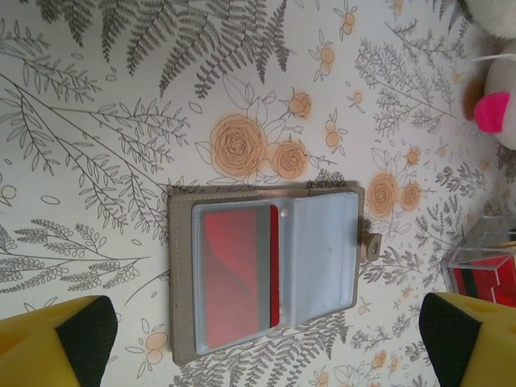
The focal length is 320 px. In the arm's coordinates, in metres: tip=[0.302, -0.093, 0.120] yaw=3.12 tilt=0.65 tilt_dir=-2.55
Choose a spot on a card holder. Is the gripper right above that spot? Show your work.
Card holder: at (181, 273)
Going straight down, the gripper lands at: (171, 240)
Gap right in the picture ≈ 0.004 m
Gap up in the picture ≈ -0.021 m
Picture right, in the arm's axes = (cos(yaw), sin(yaw)) = (cos(3.12), sin(3.12)) = (-1.000, 0.022)
Picture up, in the arm's axes = (-sin(yaw), cos(yaw)) = (-0.022, -1.000)
Move = gap right × picture right + gap up × picture up = 0.004 × (-1.000, 0.022) + (-0.021) × (-0.022, -1.000) = (-0.004, 0.021) m
Target = tip + move = (0.302, -0.093) + (-0.004, 0.021) = (0.298, -0.072) m
Length of the move = √((-0.004)² + 0.021²) = 0.021 m
Lined up (within 0.02 m)? 0.021 ≥ 0.02, so no
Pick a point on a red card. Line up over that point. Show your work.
Red card: at (238, 278)
Going straight down, the gripper lands at: (171, 240)
Gap right in the picture ≈ 0.040 m
Gap up in the picture ≈ -0.030 m
Picture right, in the arm's axes = (cos(yaw), sin(yaw)) = (cos(3.12), sin(3.12)) = (-1.000, 0.022)
Picture up, in the arm's axes = (-sin(yaw), cos(yaw)) = (-0.022, -1.000)
Move = gap right × picture right + gap up × picture up = 0.040 × (-1.000, 0.022) + (-0.030) × (-0.022, -1.000) = (-0.039, 0.031) m
Target = tip + move = (0.302, -0.093) + (-0.039, 0.031) = (0.263, -0.062) m
Length of the move = √((-0.039)² + 0.031²) = 0.050 m
Lined up before moving (within 0.02 m)? 0.050 ≥ 0.02, so no
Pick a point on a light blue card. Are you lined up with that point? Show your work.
Light blue card: at (324, 258)
Going straight down, the gripper lands at: (171, 240)
Gap right in the picture ≈ 0.108 m
Gap up in the picture ≈ -0.027 m
Picture right, in the arm's axes = (cos(yaw), sin(yaw)) = (cos(3.12), sin(3.12)) = (-1.000, 0.022)
Picture up, in the arm's axes = (-sin(yaw), cos(yaw)) = (-0.022, -1.000)
Move = gap right × picture right + gap up × picture up = 0.108 × (-1.000, 0.022) + (-0.027) × (-0.022, -1.000) = (-0.107, 0.029) m
Target = tip + move = (0.302, -0.093) + (-0.107, 0.029) = (0.195, -0.064) m
Length of the move = √((-0.107)² + 0.029²) = 0.111 m
Lined up (within 0.02 m)? 0.111 ≥ 0.02, so no
